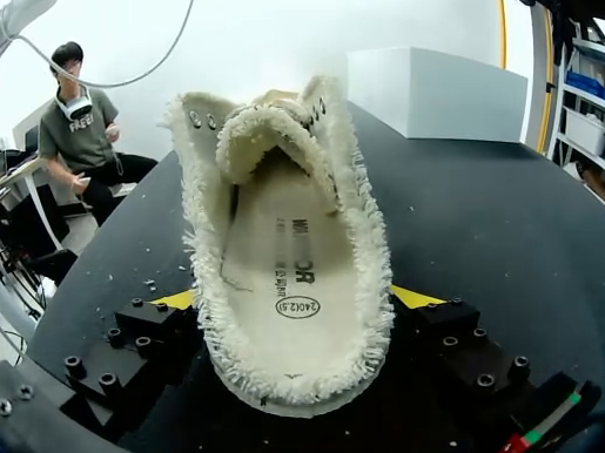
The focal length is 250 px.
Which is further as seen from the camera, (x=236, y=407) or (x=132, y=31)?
(x=132, y=31)

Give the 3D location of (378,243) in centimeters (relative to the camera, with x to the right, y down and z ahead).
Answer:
(2.7, 0.6, 8.4)

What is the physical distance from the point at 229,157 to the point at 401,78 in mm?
327

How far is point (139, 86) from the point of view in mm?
1179

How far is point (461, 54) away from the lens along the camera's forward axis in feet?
3.670

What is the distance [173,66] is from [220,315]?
1.662 m

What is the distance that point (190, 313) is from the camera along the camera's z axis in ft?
0.279

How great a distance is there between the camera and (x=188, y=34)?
3.391ft

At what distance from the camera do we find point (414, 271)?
13.8 centimetres

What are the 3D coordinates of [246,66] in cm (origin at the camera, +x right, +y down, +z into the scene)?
(-33.5, -93.7, 121.4)

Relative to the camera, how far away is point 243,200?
0.464 feet

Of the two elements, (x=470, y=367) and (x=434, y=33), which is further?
(x=434, y=33)

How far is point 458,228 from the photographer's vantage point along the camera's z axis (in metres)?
0.165

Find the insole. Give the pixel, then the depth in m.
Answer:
[286,276], 0.109 m

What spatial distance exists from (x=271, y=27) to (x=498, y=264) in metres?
1.523

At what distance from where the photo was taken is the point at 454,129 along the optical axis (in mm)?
328

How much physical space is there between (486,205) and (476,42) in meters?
1.838
